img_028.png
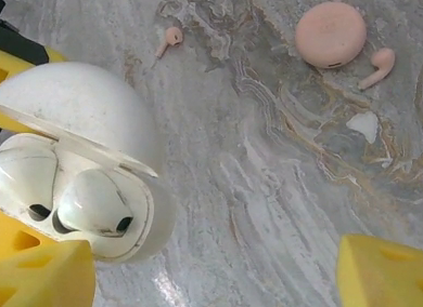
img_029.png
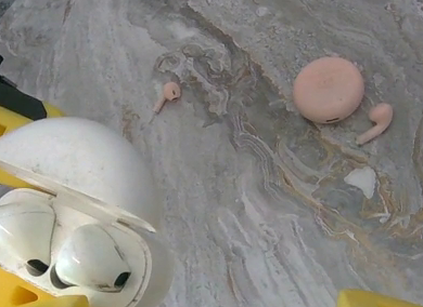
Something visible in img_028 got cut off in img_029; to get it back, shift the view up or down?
down

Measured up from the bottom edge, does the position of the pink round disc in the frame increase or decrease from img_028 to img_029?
decrease

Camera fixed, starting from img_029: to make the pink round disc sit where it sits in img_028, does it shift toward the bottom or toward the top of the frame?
toward the top

